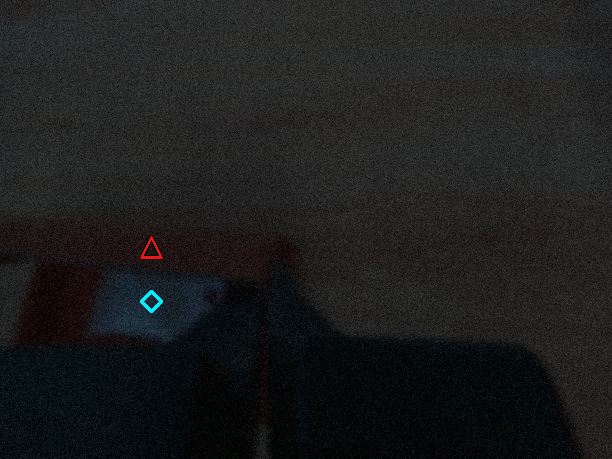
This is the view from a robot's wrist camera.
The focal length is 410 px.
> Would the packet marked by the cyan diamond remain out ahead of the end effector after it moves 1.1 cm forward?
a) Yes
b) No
a) Yes
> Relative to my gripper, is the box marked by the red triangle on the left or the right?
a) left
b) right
a) left
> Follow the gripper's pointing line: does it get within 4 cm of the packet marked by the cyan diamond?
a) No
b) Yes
a) No
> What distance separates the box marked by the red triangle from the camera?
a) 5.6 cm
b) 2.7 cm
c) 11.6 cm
c) 11.6 cm
